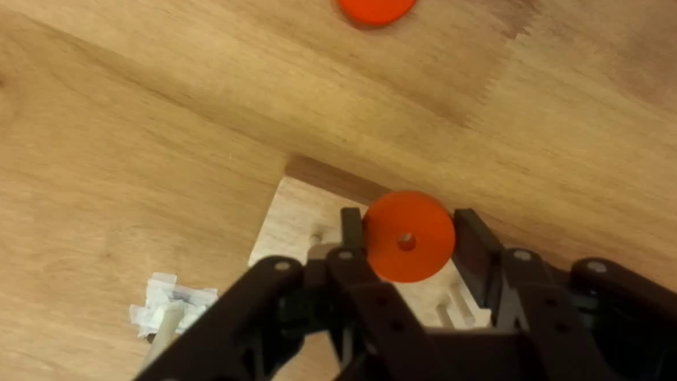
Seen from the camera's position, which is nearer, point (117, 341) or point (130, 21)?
point (130, 21)

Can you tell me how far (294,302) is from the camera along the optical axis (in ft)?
0.38

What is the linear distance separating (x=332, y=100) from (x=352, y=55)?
0.02 metres

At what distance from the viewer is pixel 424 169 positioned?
21.6 cm

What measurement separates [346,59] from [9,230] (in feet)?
0.62

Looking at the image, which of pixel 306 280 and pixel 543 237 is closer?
pixel 306 280

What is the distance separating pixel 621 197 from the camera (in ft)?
0.76

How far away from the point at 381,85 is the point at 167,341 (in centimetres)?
16.7

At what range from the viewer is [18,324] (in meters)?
0.23

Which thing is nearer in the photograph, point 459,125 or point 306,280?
point 306,280

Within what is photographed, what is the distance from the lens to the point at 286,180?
203mm

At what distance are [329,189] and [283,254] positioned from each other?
42mm

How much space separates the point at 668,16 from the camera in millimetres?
197

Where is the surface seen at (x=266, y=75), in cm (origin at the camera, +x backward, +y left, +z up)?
(-19.3, 3.3, 5.3)

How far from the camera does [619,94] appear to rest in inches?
8.24

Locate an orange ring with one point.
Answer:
[386,236]

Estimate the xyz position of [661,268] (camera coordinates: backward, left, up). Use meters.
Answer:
(-0.251, -0.188, -0.045)

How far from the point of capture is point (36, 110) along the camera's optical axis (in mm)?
191
